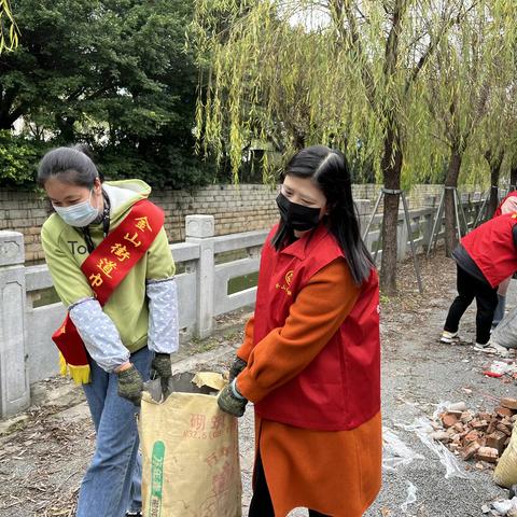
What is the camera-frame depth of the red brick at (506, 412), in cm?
310.5
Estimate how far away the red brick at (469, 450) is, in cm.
283.0
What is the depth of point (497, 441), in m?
2.883
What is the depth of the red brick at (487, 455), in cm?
278.3
